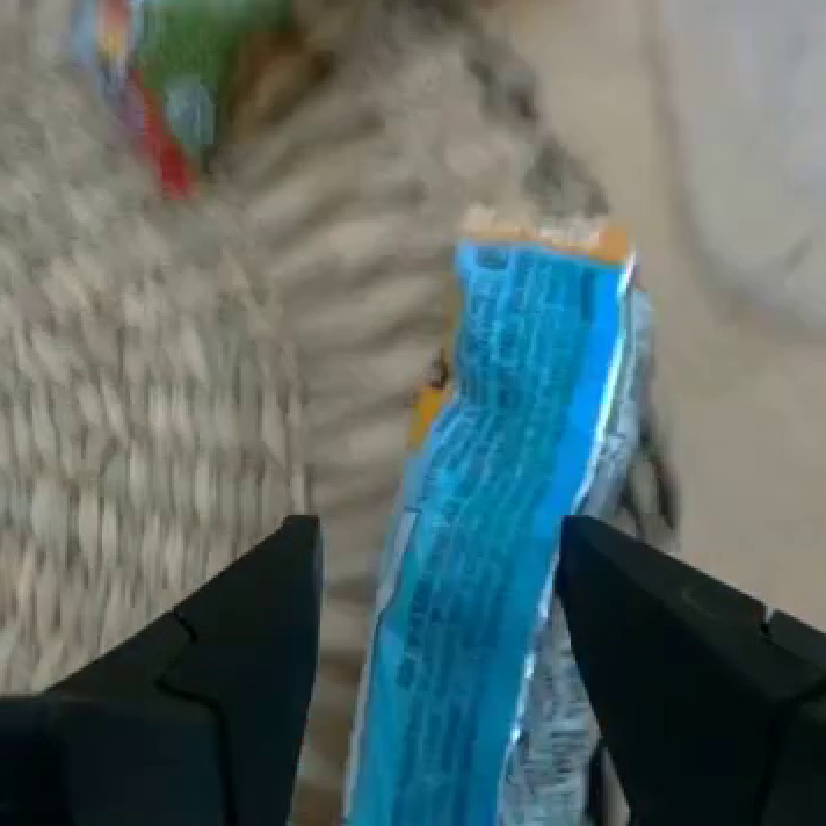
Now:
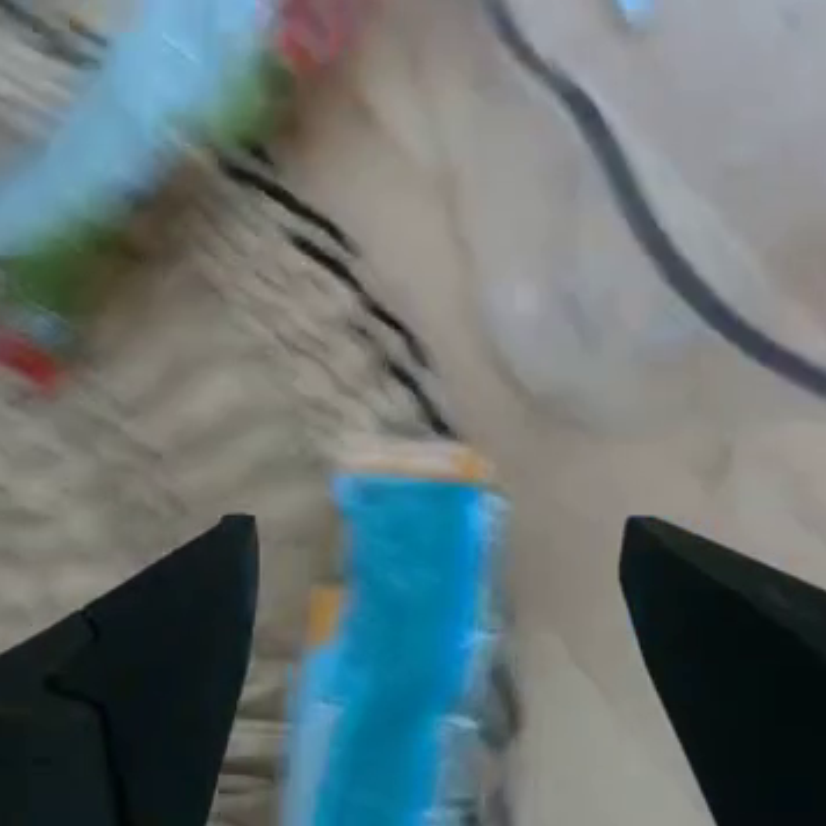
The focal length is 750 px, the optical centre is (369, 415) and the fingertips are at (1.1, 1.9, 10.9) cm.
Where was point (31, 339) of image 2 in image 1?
[169, 124]
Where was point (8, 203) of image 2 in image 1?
out of view
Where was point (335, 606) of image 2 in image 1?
[440, 406]
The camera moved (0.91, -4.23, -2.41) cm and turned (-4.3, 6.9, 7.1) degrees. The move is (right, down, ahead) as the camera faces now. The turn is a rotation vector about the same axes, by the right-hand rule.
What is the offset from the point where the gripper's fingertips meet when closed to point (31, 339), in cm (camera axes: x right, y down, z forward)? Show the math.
Same point in image 1: (169, 124)
Lens distortion: small
Corrected for the turn = (169, 124) rotated by (4.3, -6.9, -7.1) degrees = (19, 78)
Parallax in y = 78 - 339 = -261 px
Pixels from centre = 78 - 415 = -337 px
Depth = (focal length * move down - pixels from centre * move ahead) / parallax = (750 * (-4.23) - (-337) * (-2.41)) / (-261) = (-3172.5 - 812.17) / (-261) = -3984.67 / (-261) = 15.3 cm
Right of the camera = (x - centre x) * depth / focal length = (31 - 369) * 15.3 / 750 = -6.9 cm
Down from the camera = (y - centre y) * depth / focal length = (339 - 415) * 15.3 / 750 = -1.6 cm
From the fingertips = (right, down, depth) - fingertips = (-6.9, -1.6, 15.3) - (1.1, 1.9, 10.9) = (-8.0, -3.5, 4.4) cm
Is that point where the fingertips would close? no
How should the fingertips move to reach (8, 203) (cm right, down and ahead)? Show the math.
Same point in image 1: out of view, so can't triangulate
Depth by eye: about 13.6 cm
Right of the camera = (x - centre x) * depth / focal length = (8 - 369) * 13.6 / 750 = -6.5 cm
Down from the camera = (y - centre y) * depth / focal length = (203 - 415) * 13.6 / 750 = -3.8 cm
From the fingertips = (right, down, depth) - fingertips = (-6.5, -3.8, 13.6) - (1.1, 1.9, 10.9) = (-7.6, -5.7, 2.7) cm
Is that point where the fingertips would close? no
